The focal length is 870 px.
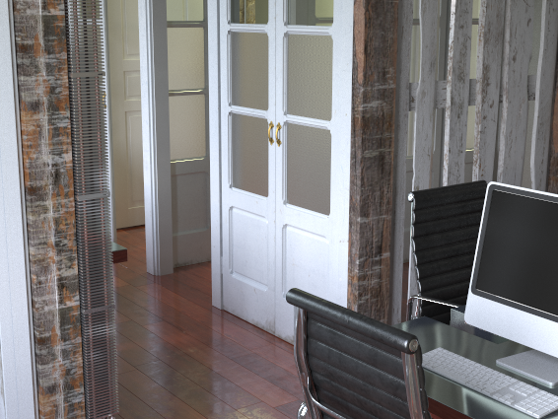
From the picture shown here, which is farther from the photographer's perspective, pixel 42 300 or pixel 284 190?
pixel 284 190

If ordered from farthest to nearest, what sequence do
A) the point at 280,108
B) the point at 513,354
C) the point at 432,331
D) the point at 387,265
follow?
the point at 280,108 > the point at 387,265 > the point at 432,331 > the point at 513,354

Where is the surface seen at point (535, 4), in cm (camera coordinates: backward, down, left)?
(-613, -144, -181)

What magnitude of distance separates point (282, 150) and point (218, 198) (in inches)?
27.0

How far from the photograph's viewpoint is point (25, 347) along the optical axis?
9.45ft

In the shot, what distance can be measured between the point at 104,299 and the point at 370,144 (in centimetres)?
122

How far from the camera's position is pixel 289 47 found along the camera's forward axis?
4.23 meters

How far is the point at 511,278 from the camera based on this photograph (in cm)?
241

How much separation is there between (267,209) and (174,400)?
3.78 ft

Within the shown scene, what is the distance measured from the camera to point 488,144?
397 cm

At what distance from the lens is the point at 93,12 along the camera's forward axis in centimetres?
277

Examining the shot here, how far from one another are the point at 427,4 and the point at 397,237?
3.20 ft

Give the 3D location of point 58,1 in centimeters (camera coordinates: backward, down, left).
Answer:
(-272, -65, 69)

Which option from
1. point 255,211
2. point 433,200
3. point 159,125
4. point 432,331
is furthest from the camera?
point 159,125

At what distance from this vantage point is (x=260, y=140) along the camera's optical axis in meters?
4.53

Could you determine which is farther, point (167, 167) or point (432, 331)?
point (167, 167)

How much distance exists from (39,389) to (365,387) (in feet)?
4.48

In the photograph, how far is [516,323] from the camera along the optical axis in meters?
2.39

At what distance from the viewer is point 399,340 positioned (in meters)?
1.84

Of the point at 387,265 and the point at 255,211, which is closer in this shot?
the point at 387,265

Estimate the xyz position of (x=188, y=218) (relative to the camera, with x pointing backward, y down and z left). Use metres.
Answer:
(-5.86, 0.06, 0.61)

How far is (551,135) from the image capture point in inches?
167

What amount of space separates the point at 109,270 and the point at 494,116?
193cm
